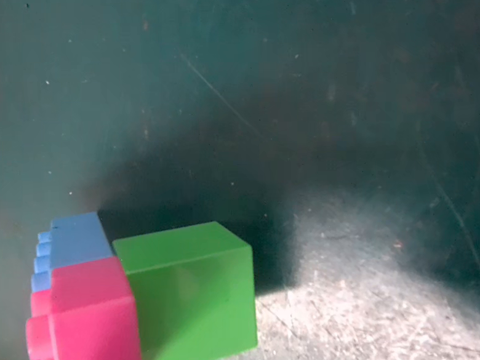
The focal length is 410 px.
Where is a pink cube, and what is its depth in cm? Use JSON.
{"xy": [82, 327], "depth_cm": 9.6}
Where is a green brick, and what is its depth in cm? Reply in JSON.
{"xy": [188, 268], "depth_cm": 12.1}
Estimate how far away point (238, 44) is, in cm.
14.1
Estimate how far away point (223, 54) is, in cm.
14.4
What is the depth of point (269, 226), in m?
0.146
